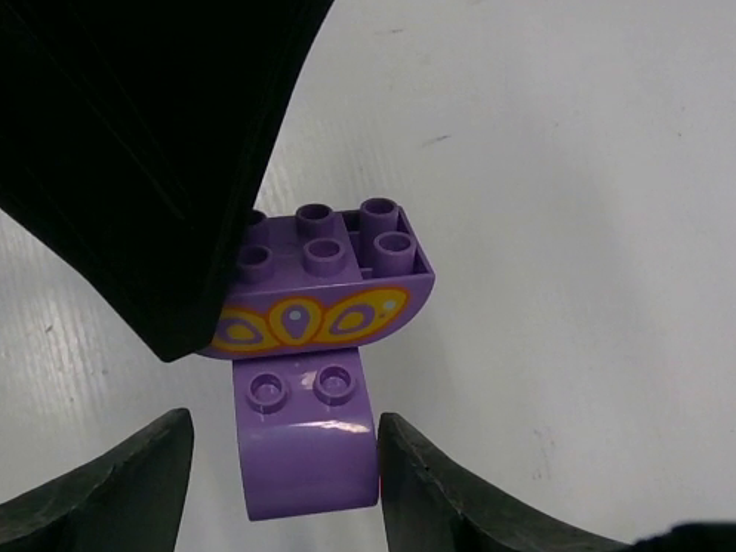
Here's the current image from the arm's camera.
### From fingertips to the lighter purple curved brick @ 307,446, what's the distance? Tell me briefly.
2.5 centimetres, roughly.

